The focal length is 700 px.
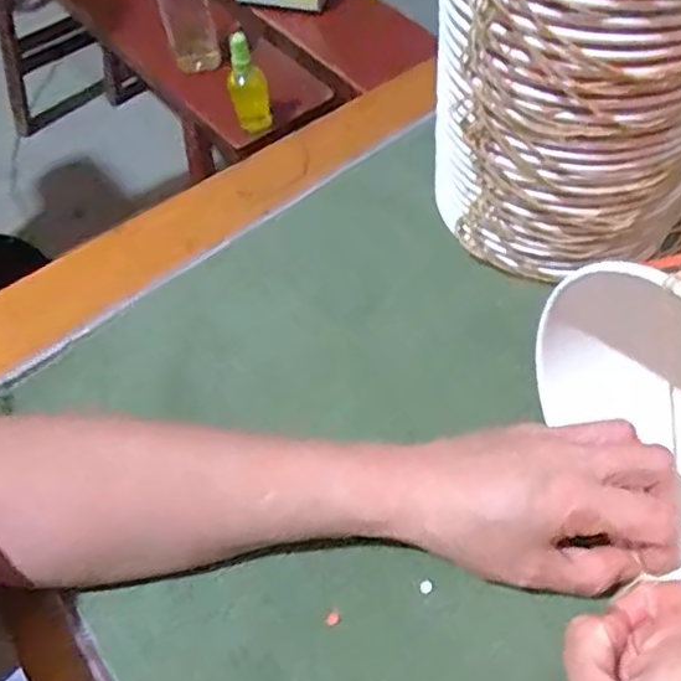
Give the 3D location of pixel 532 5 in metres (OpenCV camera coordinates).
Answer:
(0.087, -0.152, 0.304)

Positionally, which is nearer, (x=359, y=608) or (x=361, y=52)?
(x=359, y=608)

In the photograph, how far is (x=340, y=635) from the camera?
0.340 metres

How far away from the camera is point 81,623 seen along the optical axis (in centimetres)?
35.8

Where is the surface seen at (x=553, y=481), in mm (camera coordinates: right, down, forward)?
(97, 64, 314)

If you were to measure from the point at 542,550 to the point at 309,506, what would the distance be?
0.353 ft

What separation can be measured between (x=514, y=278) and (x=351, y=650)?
0.791 feet

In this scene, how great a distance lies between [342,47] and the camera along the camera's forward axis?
1049 mm

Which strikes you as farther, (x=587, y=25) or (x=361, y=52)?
(x=361, y=52)

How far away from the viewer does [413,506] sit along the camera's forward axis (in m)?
0.323

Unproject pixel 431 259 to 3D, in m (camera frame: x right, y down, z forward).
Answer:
(0.062, -0.055, 0.469)

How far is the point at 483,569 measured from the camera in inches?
12.78

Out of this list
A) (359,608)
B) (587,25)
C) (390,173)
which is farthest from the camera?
(390,173)

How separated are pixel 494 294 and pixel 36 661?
0.315 meters

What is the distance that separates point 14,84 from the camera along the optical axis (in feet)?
5.391

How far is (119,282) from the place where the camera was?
0.496 metres

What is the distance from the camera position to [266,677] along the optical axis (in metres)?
0.332

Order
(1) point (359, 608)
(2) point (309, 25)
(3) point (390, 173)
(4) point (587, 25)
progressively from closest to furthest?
(4) point (587, 25) < (1) point (359, 608) < (3) point (390, 173) < (2) point (309, 25)

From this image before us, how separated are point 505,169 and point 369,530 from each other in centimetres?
20.8

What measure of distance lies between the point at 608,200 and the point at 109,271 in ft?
1.080

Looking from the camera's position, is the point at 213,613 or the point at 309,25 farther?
the point at 309,25

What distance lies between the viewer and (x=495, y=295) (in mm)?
452

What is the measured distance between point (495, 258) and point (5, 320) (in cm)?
31.9
